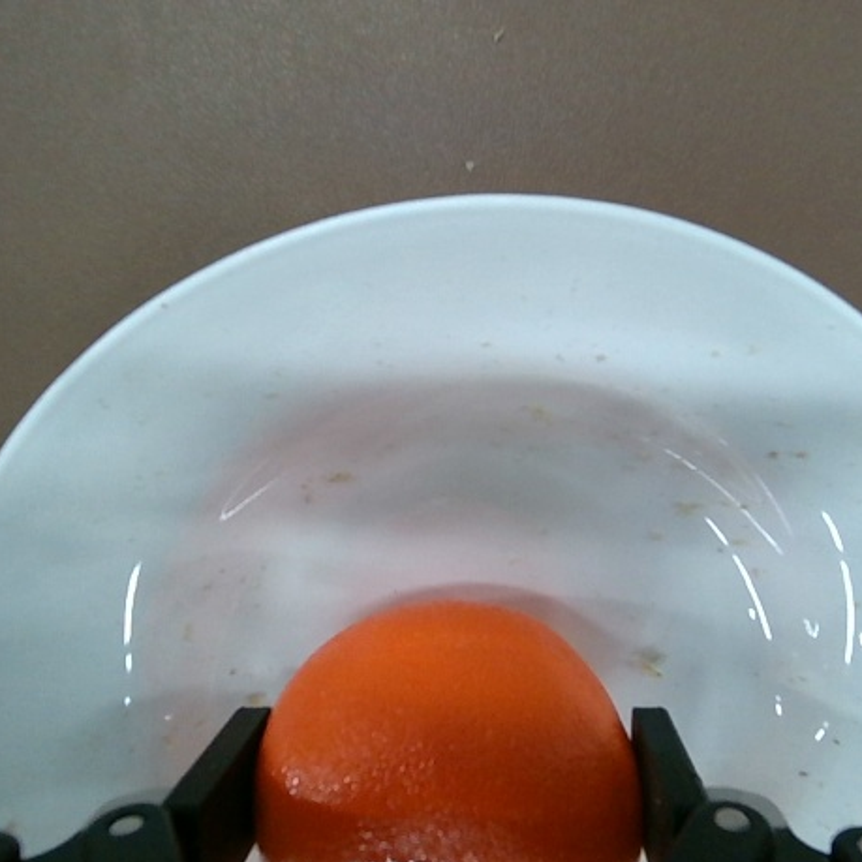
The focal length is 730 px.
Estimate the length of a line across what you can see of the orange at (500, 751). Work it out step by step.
Physical span: about 6.7 cm
Endpoints: (260, 751), (631, 751)
Apparent span = 631 - 260 = 371 px
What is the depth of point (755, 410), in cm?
14.8
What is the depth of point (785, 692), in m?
0.174
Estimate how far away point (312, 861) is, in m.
0.115
